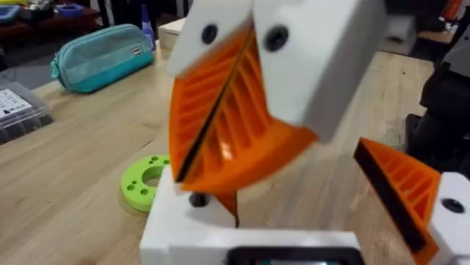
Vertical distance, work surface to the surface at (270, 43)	25.6 centimeters
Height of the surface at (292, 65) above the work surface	25.4 centimeters
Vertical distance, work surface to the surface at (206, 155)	21.3 centimeters
